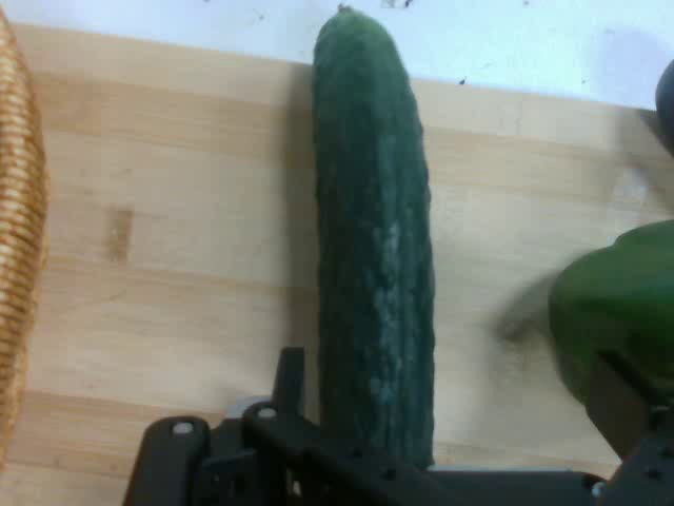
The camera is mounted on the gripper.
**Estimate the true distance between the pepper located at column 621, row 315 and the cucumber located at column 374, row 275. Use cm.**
Around 7.3 centimetres

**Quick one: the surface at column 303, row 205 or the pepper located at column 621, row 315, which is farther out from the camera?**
The surface at column 303, row 205

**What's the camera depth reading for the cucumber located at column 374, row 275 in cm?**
Around 18.4 centimetres

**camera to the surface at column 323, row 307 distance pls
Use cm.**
Around 19.8 centimetres

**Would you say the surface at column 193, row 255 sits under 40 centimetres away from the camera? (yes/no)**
Yes

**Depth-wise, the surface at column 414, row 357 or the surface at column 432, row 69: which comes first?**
The surface at column 414, row 357

